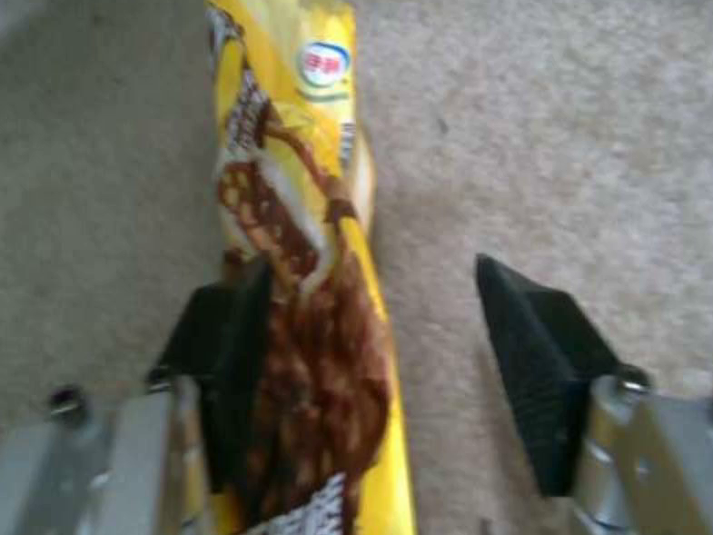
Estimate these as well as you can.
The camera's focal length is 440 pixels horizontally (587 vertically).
Prompt: what is distance of pixel column 492, row 149 to the camera
Roughly is fine.
Response: 21 centimetres.

Prompt: what is distance of pixel column 535, row 418 to the camera
Roughly is fine.
Response: 10 centimetres.

Prompt: what is distance of pixel column 465, row 296 to the camera
Roughly is fine.
Response: 17 centimetres.

Prompt: what is distance of pixel column 169, row 203 to the camera
Roughly is fine.
Response: 18 centimetres.

Prompt: what is distance of pixel column 187, row 75 to the camera
Roughly is fine.
Response: 22 centimetres.

Prompt: what is distance of pixel column 621, row 193 to the camera
Roughly is fine.
Response: 20 centimetres.

Prompt: What's the distance to pixel column 403, row 163 from the camera position? Roughly is fine.
Response: 20 centimetres.

